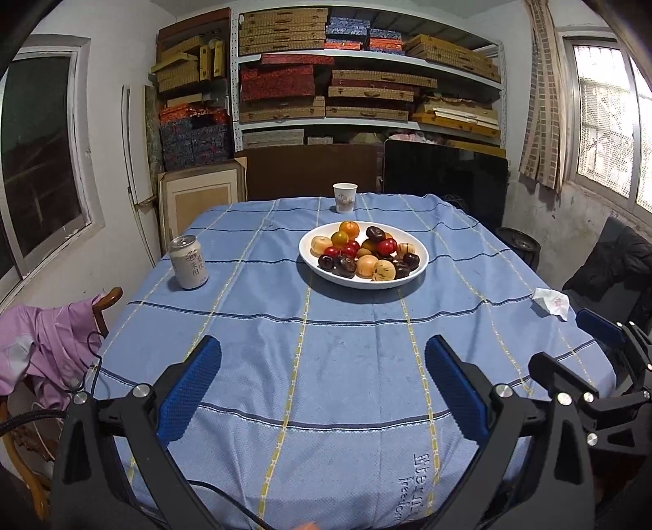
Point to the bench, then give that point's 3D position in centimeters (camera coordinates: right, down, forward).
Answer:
(326, 350), at (0.5, 10.8, 31.8)

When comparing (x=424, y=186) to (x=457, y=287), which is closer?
(x=457, y=287)

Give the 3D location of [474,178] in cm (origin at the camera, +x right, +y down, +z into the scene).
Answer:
(105.2, -62.7, 142.4)

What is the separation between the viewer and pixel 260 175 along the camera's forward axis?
1474mm

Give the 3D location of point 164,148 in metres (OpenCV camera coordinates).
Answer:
(-1.145, -0.870, 1.396)

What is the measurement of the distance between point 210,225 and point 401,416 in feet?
2.254

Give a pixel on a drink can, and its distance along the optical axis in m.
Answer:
[188, 262], 0.406 m

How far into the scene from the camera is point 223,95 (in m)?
1.582

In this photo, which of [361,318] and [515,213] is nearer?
[361,318]

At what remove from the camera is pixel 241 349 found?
0.318 meters

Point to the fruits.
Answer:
(362,252)

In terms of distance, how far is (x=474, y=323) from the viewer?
34.0cm

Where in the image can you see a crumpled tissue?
[551, 304]

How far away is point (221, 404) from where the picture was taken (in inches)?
9.43

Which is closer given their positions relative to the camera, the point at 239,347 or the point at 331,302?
the point at 239,347

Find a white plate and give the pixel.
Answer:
(424, 260)

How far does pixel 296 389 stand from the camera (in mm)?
265

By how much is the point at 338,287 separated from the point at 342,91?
1.367m

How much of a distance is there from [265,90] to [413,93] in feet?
3.009

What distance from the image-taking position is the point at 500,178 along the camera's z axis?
1418 mm

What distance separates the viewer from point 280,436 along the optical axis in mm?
211

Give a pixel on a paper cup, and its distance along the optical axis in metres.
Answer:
(344, 197), 0.724 metres

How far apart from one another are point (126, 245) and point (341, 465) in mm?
1624
